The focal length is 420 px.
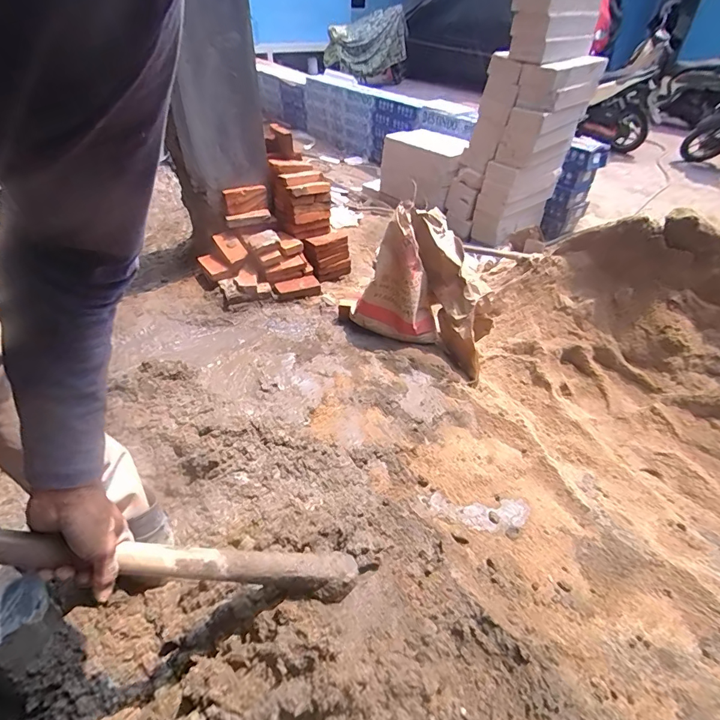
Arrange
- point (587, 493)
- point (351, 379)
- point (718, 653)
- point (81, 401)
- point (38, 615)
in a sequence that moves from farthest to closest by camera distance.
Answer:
point (351, 379) > point (587, 493) > point (718, 653) > point (38, 615) > point (81, 401)

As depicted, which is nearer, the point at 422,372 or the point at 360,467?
the point at 360,467

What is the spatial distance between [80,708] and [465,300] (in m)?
1.42

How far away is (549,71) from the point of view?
2048mm

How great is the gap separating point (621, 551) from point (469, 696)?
0.52m

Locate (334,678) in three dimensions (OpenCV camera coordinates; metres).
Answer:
(-0.034, 0.429, 0.566)

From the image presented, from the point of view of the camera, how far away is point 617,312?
176.0cm

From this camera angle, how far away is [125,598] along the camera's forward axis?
737 mm

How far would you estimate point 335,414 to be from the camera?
1.33 metres

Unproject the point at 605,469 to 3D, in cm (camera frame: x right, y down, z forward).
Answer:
(79.4, 35.4, 136.1)

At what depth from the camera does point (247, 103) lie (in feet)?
5.53

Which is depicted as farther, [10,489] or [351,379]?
[351,379]

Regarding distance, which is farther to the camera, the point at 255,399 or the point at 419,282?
the point at 419,282

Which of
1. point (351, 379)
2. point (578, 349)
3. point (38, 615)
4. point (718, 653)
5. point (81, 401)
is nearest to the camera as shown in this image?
point (81, 401)

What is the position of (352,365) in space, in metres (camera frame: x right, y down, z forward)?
(-0.027, 0.021, 1.531)

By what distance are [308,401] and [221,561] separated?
83.7 centimetres

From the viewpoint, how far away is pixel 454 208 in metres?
2.72

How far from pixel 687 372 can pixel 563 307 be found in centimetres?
49.2

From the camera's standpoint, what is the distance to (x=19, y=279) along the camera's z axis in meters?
0.37

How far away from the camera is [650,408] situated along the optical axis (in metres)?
1.56

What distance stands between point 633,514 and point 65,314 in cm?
142.6

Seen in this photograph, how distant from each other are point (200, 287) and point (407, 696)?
1.60 m

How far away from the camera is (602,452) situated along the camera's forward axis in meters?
1.40
